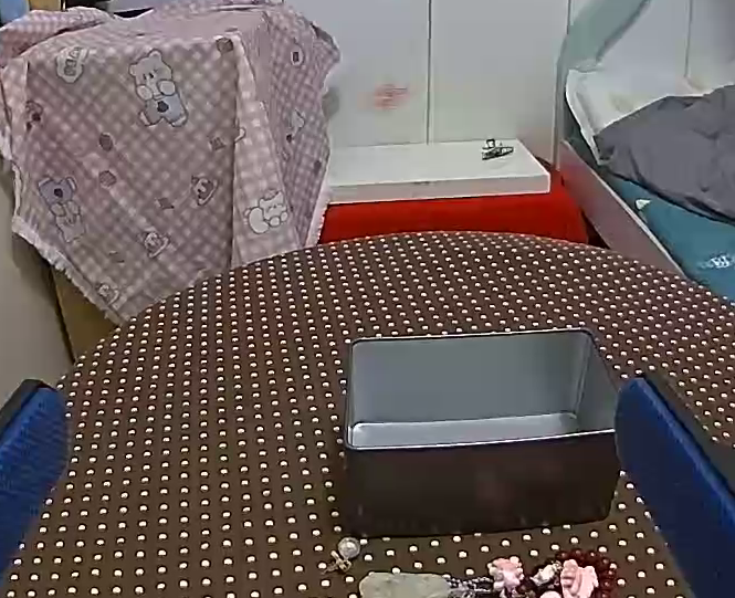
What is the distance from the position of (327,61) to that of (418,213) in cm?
43.9

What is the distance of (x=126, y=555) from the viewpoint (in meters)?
0.330

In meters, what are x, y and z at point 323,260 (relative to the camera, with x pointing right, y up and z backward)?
(-0.040, 0.035, -0.619)

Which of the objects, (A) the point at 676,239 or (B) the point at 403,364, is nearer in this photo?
(B) the point at 403,364

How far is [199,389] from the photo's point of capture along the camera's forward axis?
458mm

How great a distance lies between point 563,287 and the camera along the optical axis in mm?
562

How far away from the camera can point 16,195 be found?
3.572 feet

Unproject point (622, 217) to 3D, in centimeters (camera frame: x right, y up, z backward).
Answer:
(58.0, 17.2, -146.8)

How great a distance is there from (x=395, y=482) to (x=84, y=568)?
0.553 ft

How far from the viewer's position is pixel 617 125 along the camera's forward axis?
1550 mm

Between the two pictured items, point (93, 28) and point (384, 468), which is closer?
point (384, 468)

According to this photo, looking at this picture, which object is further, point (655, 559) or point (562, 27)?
point (562, 27)

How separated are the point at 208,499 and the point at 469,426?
0.163 m

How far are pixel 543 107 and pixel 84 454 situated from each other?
5.614 ft

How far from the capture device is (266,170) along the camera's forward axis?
43.08 inches

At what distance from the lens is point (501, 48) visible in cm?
174.7

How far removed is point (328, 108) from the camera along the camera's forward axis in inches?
71.27

